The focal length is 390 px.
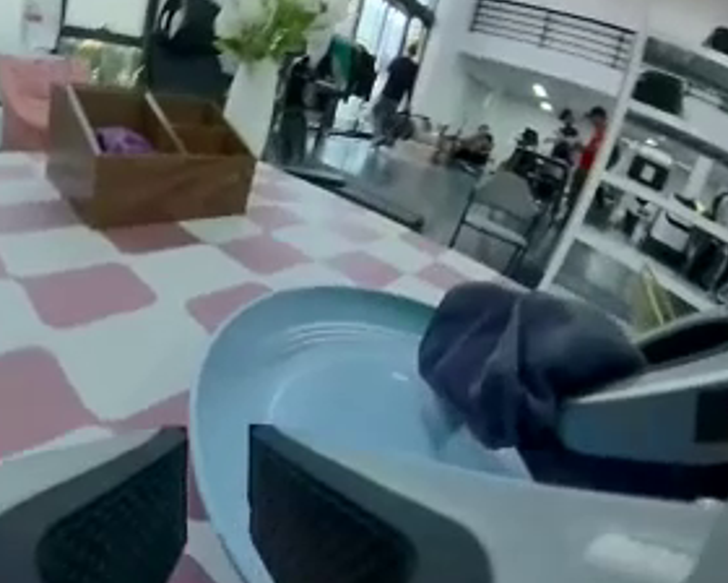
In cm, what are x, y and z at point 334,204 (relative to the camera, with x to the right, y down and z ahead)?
(-4.3, -13.4, 60.7)

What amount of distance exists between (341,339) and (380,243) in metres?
0.272

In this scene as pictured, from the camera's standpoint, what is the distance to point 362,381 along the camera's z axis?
245 mm

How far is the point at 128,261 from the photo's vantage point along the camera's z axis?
0.881 feet

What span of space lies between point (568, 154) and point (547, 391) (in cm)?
527.2

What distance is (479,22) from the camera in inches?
195.58

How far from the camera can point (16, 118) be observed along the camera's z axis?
1.157 meters

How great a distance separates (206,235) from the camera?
0.360 m

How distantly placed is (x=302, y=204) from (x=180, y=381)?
1.321ft

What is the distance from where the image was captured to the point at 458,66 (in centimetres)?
542.0

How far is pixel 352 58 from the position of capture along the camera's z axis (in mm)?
4634

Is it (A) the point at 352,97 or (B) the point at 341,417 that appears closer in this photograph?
(B) the point at 341,417

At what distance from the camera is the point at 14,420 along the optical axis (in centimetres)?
12.6

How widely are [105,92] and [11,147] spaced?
170.3 centimetres

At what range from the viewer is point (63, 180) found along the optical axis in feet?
0.987

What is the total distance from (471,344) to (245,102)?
489 millimetres

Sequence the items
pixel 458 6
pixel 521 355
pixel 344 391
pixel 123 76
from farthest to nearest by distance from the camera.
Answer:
pixel 458 6
pixel 123 76
pixel 344 391
pixel 521 355

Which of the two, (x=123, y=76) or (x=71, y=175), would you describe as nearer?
(x=71, y=175)

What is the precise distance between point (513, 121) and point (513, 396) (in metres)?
6.139

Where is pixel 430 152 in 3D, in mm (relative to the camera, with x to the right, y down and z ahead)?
(1016, -1953, 5646)

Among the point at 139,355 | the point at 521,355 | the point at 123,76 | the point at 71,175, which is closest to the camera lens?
the point at 521,355

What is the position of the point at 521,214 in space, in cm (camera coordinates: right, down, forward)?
(112.4, -51.1, 284.9)

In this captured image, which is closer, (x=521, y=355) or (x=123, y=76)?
(x=521, y=355)
